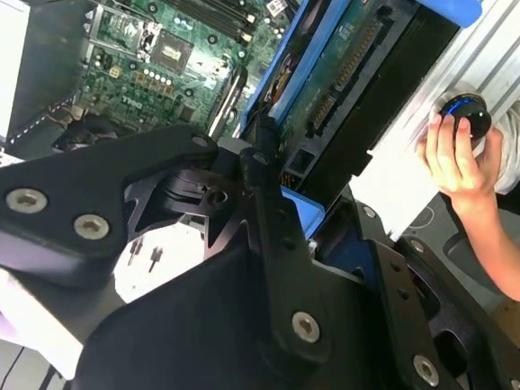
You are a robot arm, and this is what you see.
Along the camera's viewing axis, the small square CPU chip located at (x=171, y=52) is 43.3cm out.
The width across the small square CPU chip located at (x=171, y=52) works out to 4.1cm.
